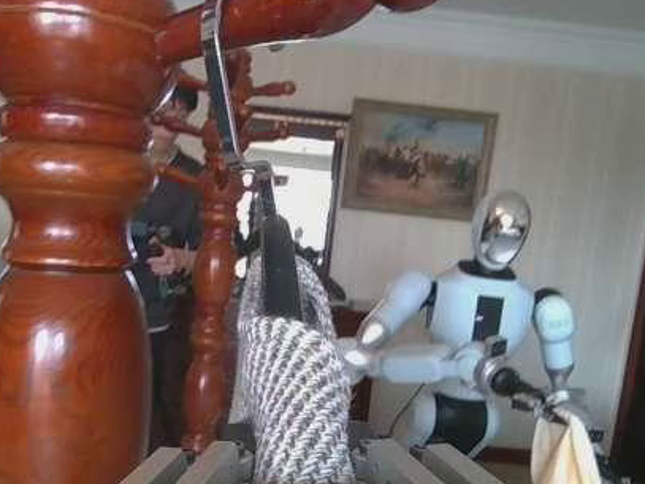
**Question:** Depth check: which is nearer the camera, pixel (382,172) or pixel (468,307)?
1) pixel (382,172)
2) pixel (468,307)
**Answer:** 2

**Question:** So which is further, pixel (49,148) or pixel (644,308)?
1) pixel (644,308)
2) pixel (49,148)
**Answer:** 1

**Question:** depth from camera for pixel (566,191)
1) 2.6 m
2) 5.4 m
3) 3.8 m
**Answer:** 3

**Question:** Does pixel (557,138) or pixel (103,432) sit farther from the camera?
1) pixel (557,138)
2) pixel (103,432)
**Answer:** 1

